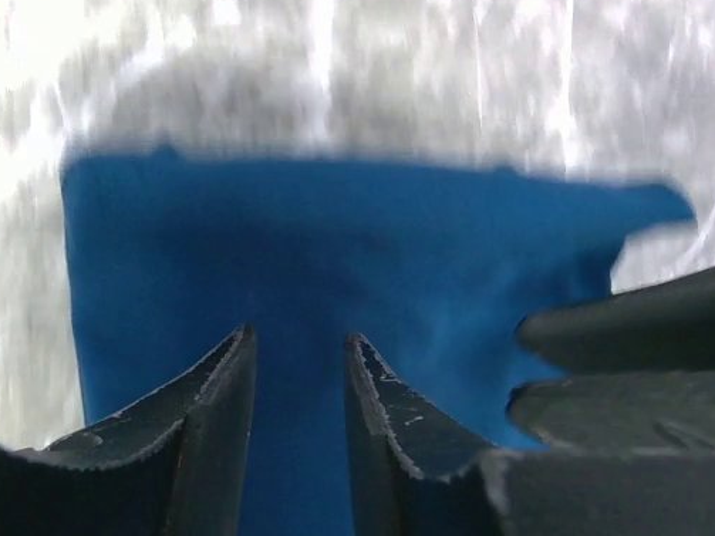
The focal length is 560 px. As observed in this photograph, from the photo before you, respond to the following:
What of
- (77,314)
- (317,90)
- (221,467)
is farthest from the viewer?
(317,90)

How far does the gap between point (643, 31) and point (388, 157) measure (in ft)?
0.449

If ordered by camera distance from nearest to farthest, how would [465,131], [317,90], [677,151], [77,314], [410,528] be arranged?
[410,528], [77,314], [317,90], [465,131], [677,151]

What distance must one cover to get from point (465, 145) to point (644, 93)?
0.101 meters

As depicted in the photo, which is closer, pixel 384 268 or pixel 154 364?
pixel 154 364

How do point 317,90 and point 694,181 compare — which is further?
point 694,181

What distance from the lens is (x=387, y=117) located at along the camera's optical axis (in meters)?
0.199

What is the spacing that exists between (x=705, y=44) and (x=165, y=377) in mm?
281

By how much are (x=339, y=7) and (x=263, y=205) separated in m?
0.069

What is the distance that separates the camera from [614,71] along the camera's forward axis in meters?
0.247

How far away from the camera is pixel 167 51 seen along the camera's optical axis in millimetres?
160

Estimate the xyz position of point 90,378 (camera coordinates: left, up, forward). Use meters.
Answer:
(0.084, -0.035, 0.168)

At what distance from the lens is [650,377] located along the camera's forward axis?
0.140 m

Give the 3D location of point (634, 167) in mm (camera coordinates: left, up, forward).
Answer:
(-129, 47, 268)

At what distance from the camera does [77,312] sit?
16.3 cm

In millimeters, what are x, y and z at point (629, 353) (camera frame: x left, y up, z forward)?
(-82, -26, 173)

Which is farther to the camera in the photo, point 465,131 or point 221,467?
point 465,131

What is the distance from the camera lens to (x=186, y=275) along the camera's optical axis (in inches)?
6.75

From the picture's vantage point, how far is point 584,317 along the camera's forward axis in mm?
172

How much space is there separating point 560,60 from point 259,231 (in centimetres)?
14.5

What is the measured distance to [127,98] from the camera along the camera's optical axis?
0.516ft

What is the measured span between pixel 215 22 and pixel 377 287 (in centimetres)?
9.9

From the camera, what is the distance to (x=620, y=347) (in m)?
0.172
